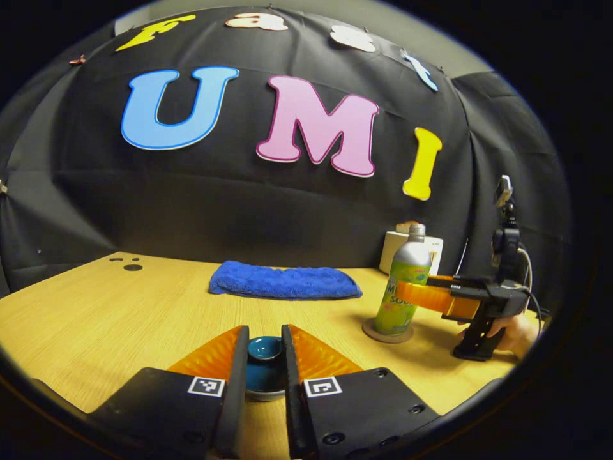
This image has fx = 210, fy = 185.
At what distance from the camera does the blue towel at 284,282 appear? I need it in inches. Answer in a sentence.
The range from the camera to the blue towel at 284,282 is 16.1 in.
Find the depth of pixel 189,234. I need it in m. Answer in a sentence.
The camera sees pixel 189,234 at a depth of 0.481 m.
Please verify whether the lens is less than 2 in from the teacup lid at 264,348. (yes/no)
no
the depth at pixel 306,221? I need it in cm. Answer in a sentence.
Pixel 306,221 is at a depth of 55.6 cm.
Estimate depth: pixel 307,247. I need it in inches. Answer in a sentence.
The depth of pixel 307,247 is 22.7 in.
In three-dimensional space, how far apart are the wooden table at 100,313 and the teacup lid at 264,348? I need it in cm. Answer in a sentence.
The straight-line distance between the wooden table at 100,313 and the teacup lid at 264,348 is 27.6 cm.
